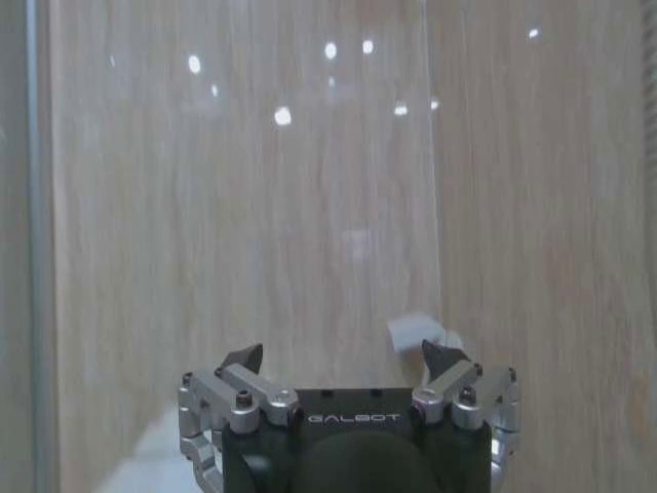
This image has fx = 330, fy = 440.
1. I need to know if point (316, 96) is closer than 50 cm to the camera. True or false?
false
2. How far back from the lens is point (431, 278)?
around 63.3 cm
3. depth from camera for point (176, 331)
around 63.7 cm
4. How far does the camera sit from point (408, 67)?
around 64.2 cm
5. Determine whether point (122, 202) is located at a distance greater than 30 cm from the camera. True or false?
true
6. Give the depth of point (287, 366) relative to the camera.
around 63.6 cm
